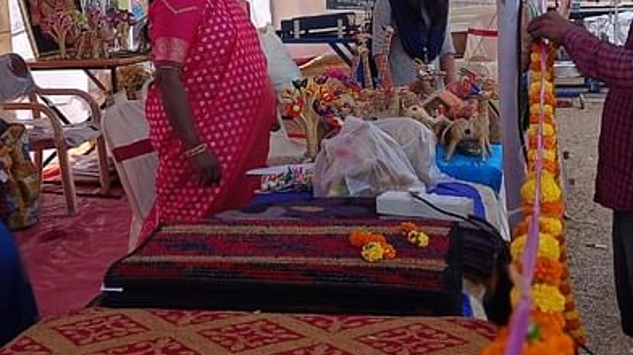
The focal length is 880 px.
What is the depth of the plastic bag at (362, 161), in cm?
265.6
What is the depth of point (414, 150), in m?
2.84
